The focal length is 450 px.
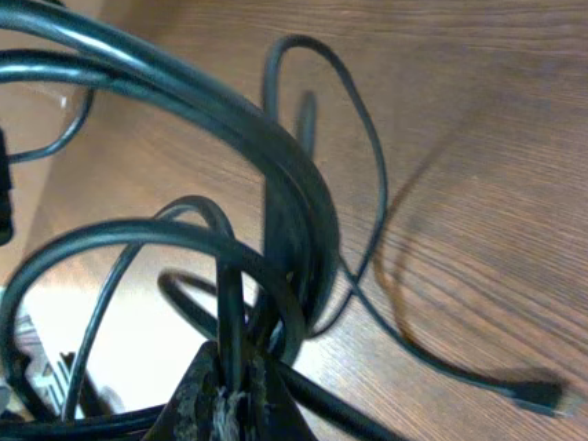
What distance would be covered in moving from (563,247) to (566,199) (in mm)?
26

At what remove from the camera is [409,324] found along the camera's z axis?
30.3 cm

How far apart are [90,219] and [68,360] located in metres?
0.211

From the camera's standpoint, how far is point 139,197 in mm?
576

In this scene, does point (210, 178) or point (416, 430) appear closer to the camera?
point (416, 430)

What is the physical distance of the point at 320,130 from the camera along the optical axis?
1.259 feet

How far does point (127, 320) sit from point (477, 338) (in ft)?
1.364

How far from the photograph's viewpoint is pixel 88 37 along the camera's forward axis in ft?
0.236

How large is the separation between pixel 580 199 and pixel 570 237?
21 mm

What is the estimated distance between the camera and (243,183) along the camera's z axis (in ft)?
1.440

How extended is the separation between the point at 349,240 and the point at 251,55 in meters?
0.241

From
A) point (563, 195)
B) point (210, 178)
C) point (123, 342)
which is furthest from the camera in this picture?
point (123, 342)

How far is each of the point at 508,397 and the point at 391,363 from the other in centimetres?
7.0

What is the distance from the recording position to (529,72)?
28.3 centimetres

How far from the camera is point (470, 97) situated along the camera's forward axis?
304 millimetres

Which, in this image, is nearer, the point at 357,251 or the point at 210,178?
the point at 357,251

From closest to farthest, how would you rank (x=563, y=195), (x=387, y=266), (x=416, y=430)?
(x=563, y=195) → (x=416, y=430) → (x=387, y=266)

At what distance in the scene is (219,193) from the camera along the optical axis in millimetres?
460

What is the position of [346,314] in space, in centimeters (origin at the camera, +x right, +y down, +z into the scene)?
(3.7, 6.9, 33.5)

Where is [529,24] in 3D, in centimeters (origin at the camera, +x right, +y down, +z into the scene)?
(14.3, -12.0, 28.8)

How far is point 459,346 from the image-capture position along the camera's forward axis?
0.281 metres

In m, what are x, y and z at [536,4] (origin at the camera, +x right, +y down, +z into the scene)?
(0.147, -0.132, 0.287)

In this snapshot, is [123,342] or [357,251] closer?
[357,251]
